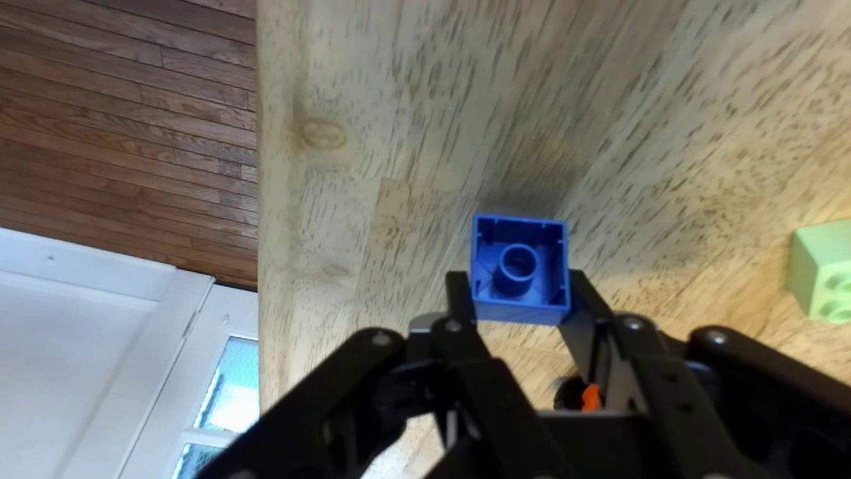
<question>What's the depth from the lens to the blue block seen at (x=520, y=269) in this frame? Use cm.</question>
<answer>approximately 16.1 cm</answer>
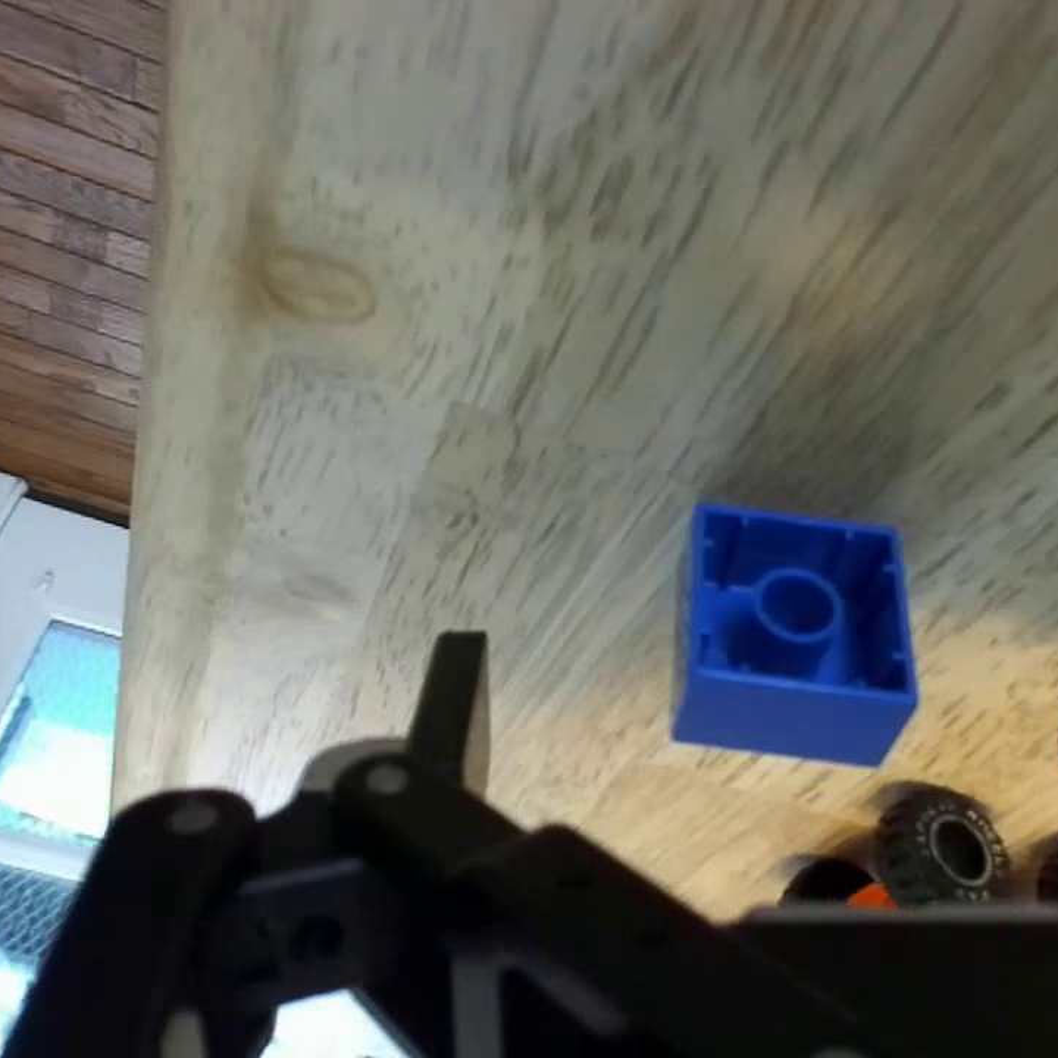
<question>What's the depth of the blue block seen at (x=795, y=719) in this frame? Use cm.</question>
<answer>approximately 14.9 cm</answer>
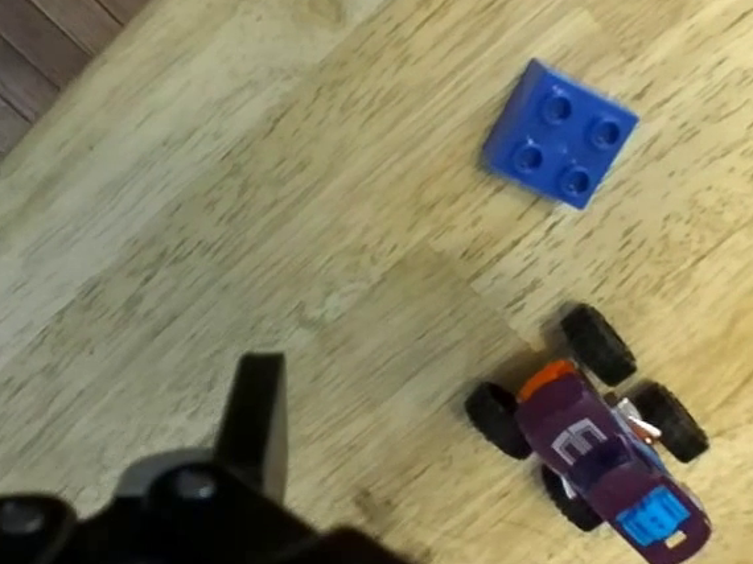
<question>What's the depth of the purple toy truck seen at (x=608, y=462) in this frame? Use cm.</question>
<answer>approximately 29.5 cm</answer>
